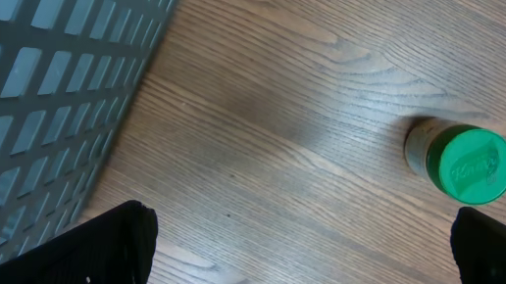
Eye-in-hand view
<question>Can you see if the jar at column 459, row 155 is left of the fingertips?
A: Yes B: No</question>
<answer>B</answer>
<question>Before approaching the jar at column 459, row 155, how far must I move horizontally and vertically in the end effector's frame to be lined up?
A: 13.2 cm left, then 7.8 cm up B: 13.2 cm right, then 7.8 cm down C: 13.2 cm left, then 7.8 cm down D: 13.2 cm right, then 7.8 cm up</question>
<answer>B</answer>
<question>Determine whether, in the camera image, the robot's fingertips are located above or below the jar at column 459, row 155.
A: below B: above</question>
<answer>A</answer>
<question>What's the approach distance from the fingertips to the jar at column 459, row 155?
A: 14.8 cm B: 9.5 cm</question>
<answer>A</answer>
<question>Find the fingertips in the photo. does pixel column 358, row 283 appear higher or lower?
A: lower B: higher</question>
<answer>A</answer>
